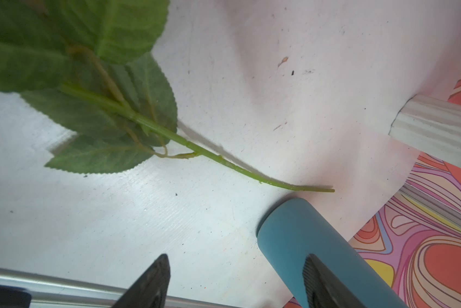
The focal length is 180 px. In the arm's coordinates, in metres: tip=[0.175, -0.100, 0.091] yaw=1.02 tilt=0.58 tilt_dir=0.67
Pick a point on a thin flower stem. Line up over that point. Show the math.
Thin flower stem: at (74, 90)
Going straight down, the gripper lands at: (184, 173)
Offset right in the picture ≈ -0.041 m
Offset up in the picture ≈ 0.073 m
Picture right, in the arm's axes = (cos(yaw), sin(yaw)) = (cos(1.02), sin(1.02)) = (0.523, 0.852)
Picture up, in the arm's axes = (-sin(yaw), cos(yaw)) = (-0.852, 0.523)
Move = offset right · picture right + offset up · picture up = -0.041 · (0.523, 0.852) + 0.073 · (-0.852, 0.523) = (-0.084, 0.003) m
Target = tip + move = (0.175, -0.100) + (-0.084, 0.003) = (0.091, -0.097) m
Distance to move = √((-0.084)² + 0.003²) = 0.084 m
Already lined up (within 0.02 m)? 0.084 ≥ 0.02, so no
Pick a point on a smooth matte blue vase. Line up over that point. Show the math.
Smooth matte blue vase: at (296, 233)
Going straight down, the gripper lands at: (184, 173)
Offset right in the picture ≈ 0.106 m
Offset up in the picture ≈ -0.104 m
Picture right, in the arm's axes = (cos(yaw), sin(yaw)) = (cos(1.02), sin(1.02)) = (0.523, 0.852)
Picture up, in the arm's axes = (-sin(yaw), cos(yaw)) = (-0.852, 0.523)
Move = offset right · picture right + offset up · picture up = 0.106 · (0.523, 0.852) + (-0.104) · (-0.852, 0.523) = (0.144, 0.036) m
Target = tip + move = (0.175, -0.100) + (0.144, 0.036) = (0.319, -0.064) m
Distance to move = √(0.144² + 0.036²) = 0.148 m
Already lined up (within 0.02 m)? 0.148 ≥ 0.02, so no
